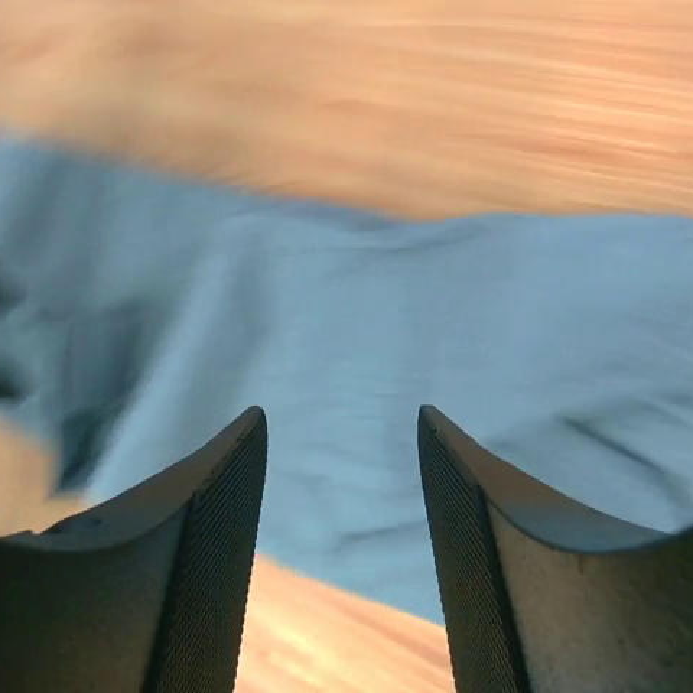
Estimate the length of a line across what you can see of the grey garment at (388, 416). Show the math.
True size: about 23.5 cm
Endpoints: (367, 596), (411, 223)
Size in the image = sqrt((411 - 367)^2 + (596 - 223)^2) = 376 px
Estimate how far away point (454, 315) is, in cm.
32.5
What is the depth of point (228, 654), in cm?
10.4
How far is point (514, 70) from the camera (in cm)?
34.1
